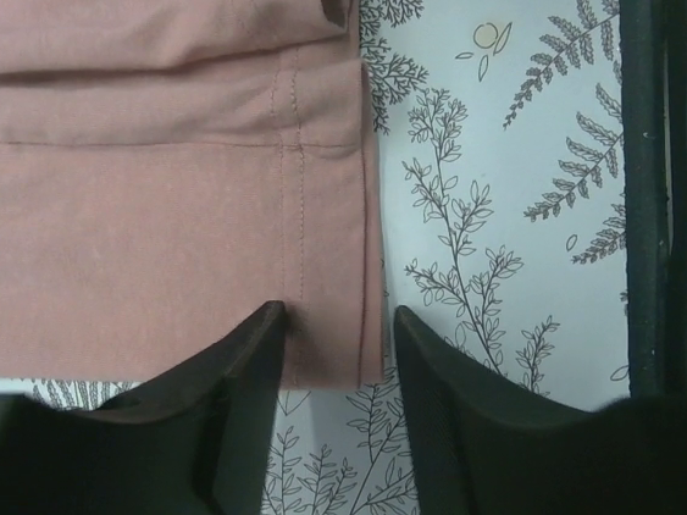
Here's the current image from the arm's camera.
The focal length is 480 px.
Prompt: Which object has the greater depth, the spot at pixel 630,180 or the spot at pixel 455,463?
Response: The spot at pixel 630,180.

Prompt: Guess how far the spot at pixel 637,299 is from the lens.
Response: 14.4 cm.

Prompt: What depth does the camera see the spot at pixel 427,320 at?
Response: 15.2 cm.

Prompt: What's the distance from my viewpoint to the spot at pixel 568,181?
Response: 14.4 cm.

